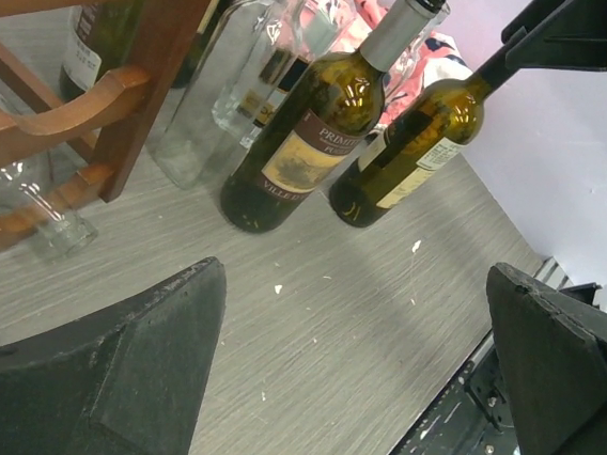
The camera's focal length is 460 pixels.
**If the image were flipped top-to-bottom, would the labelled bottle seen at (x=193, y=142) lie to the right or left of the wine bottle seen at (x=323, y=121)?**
Left.

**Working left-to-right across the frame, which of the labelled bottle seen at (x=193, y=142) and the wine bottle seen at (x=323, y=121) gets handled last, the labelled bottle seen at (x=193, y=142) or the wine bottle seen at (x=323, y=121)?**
The wine bottle.

